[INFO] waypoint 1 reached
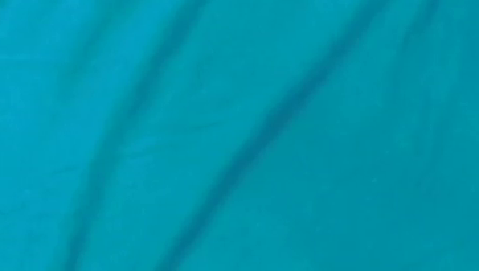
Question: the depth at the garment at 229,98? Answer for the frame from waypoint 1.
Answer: 0.256 metres

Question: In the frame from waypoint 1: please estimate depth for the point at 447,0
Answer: 0.256 metres

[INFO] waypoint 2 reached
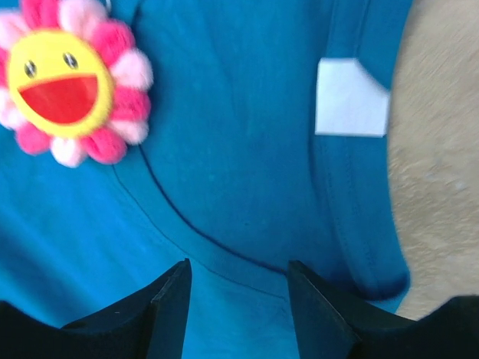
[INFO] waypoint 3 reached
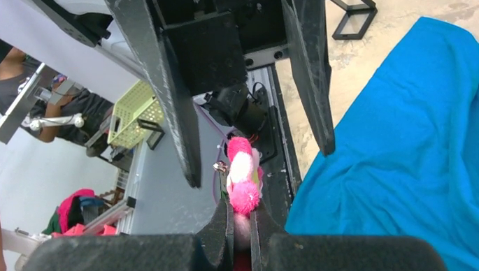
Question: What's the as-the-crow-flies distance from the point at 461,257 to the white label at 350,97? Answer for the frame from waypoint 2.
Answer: 0.080 metres

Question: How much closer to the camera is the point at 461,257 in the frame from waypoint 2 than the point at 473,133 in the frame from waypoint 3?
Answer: 0.216 metres

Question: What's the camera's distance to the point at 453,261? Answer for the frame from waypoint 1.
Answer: 0.249 metres

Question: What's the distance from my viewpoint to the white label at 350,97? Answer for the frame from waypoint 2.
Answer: 0.115 metres

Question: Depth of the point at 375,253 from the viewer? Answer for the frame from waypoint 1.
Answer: 0.251 metres

